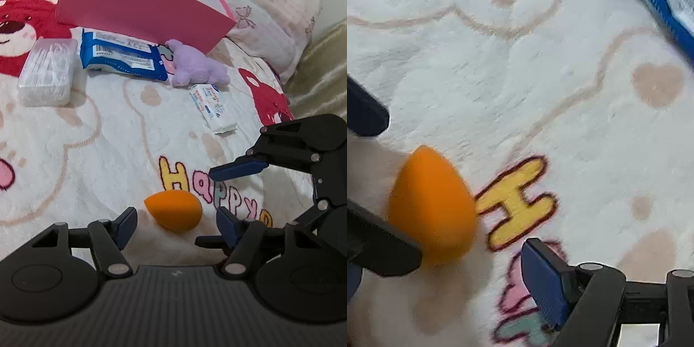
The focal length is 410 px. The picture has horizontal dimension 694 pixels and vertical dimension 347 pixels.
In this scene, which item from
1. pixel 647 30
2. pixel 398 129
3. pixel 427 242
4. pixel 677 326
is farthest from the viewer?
pixel 647 30

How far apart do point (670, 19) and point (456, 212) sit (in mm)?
180

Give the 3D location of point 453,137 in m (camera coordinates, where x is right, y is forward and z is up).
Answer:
(-0.036, 0.223, 0.019)

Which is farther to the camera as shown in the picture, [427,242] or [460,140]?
[460,140]

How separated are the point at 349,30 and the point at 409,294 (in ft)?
0.512

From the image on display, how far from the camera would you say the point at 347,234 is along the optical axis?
11.3 centimetres

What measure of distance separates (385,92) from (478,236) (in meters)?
0.094

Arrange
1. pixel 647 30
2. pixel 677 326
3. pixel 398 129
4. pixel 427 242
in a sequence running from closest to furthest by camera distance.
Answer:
pixel 677 326 < pixel 427 242 < pixel 398 129 < pixel 647 30

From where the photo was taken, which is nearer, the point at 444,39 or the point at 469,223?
the point at 469,223

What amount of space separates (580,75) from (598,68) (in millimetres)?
14

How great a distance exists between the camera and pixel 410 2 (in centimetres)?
23.6

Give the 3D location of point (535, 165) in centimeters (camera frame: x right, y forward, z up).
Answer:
(0.8, 22.6, 0.4)

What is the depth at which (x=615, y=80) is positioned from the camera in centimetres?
24.4

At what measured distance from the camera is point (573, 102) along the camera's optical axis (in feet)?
0.777

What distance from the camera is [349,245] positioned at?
0.110 metres

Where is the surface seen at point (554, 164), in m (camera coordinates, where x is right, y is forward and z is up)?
(0.018, 0.227, 0.005)

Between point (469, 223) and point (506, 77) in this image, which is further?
point (506, 77)

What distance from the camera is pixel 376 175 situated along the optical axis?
21.0 cm

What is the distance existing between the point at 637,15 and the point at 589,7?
34 mm

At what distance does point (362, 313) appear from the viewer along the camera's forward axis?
19.3cm

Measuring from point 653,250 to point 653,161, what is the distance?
5.0cm

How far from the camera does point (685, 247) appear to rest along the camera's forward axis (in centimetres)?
22.3

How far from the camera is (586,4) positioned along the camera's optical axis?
0.254 metres
